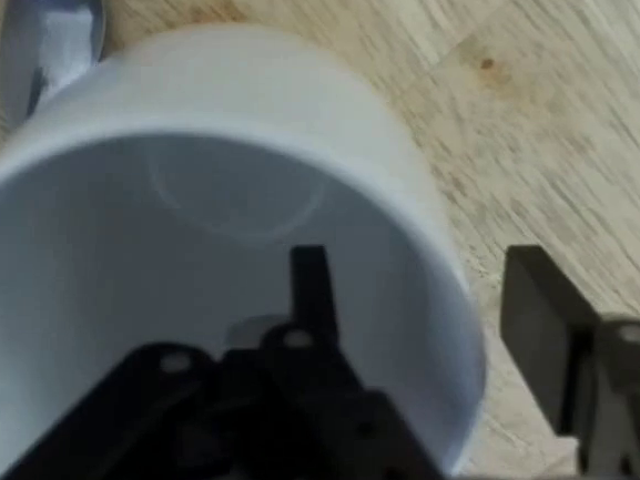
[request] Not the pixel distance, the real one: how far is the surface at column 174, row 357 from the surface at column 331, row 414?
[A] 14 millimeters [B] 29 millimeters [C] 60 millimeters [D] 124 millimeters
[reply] [B]
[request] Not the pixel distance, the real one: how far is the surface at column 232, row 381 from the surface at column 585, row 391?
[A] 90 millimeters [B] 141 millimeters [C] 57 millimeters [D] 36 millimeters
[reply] [C]
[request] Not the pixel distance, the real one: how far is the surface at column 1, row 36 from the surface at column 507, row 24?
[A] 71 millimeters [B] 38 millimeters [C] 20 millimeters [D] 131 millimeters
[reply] [D]
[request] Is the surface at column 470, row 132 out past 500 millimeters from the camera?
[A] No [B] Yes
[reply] [A]
